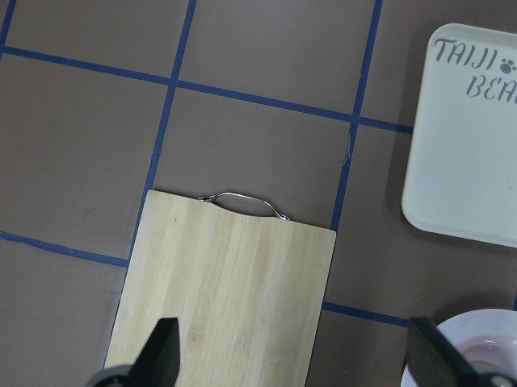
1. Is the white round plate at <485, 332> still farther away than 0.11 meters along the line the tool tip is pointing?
Yes.
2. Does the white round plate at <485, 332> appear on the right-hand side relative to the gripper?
Yes.
